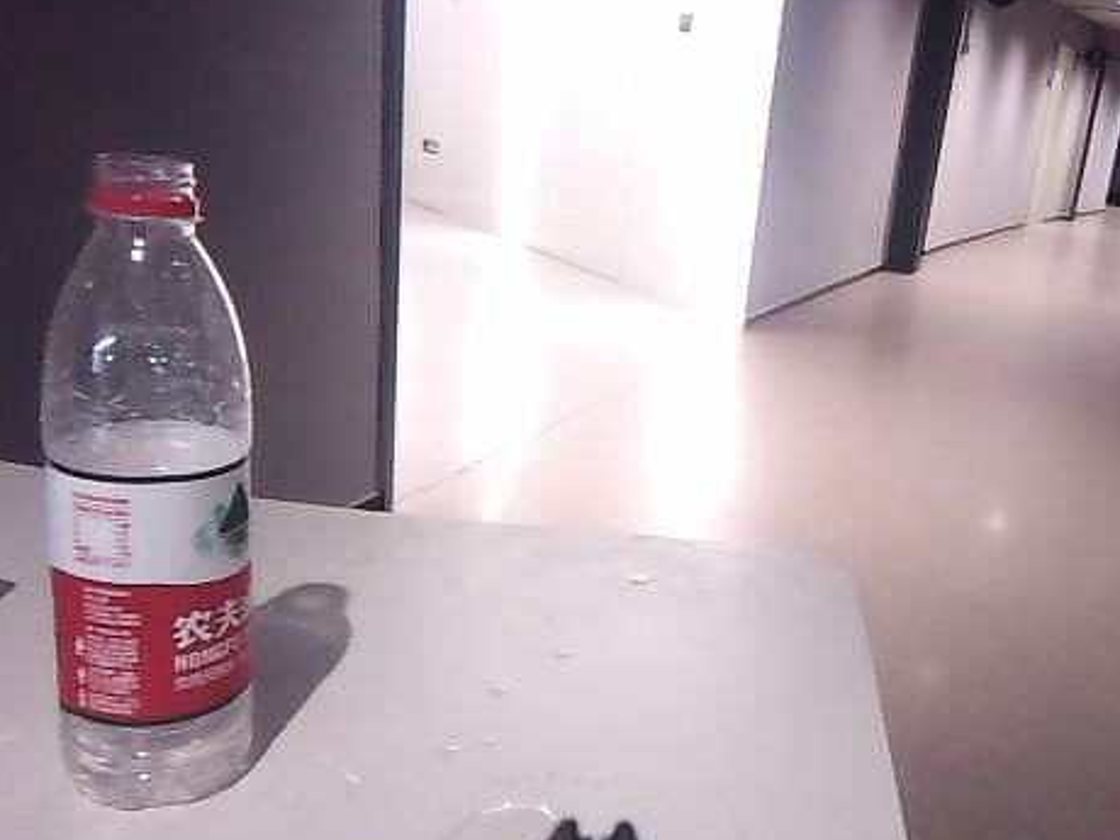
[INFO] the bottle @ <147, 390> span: 23.1 centimetres
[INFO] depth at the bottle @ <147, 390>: 36.1 centimetres
